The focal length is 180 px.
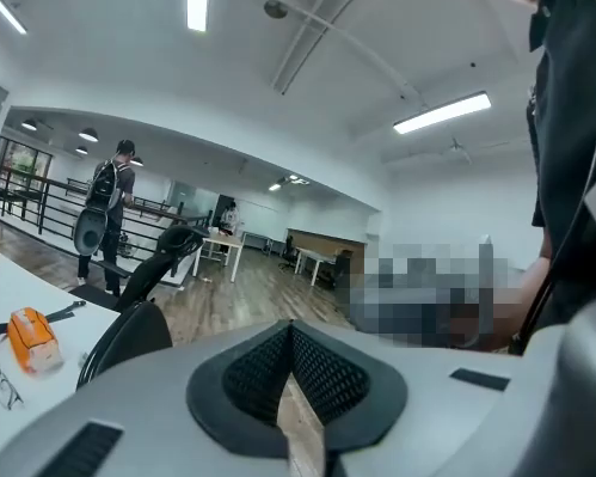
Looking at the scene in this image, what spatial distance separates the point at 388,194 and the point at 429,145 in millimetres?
1318

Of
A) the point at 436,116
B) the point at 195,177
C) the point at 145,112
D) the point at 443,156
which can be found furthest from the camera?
the point at 195,177

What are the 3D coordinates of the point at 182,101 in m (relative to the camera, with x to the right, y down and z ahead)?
(-1.679, -2.033, 1.949)

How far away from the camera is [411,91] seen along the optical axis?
5.309 ft

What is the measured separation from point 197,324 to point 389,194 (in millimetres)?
4119

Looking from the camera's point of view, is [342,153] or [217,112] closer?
[217,112]

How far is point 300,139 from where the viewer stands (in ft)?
9.049

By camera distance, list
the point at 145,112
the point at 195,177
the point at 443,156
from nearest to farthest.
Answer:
the point at 145,112, the point at 443,156, the point at 195,177

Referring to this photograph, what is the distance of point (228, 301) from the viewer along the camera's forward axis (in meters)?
2.378

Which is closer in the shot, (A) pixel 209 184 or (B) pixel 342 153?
(B) pixel 342 153

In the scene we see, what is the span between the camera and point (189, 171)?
5017 millimetres

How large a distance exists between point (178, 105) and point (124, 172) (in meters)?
1.475

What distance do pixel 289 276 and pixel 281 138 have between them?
350.4cm

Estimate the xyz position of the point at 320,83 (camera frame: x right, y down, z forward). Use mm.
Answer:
(364, -2278, 2148)

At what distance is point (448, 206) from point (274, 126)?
3.139 metres

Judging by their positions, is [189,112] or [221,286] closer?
[189,112]

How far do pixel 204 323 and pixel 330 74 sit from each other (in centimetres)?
349.3

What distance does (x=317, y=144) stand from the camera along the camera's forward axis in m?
2.894

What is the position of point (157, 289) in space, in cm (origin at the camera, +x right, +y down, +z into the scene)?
(-181.3, 67.9, 190.8)

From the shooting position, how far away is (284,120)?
2622mm

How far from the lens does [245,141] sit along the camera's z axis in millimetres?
2403

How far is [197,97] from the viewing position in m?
2.033

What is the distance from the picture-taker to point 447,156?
2.415 m
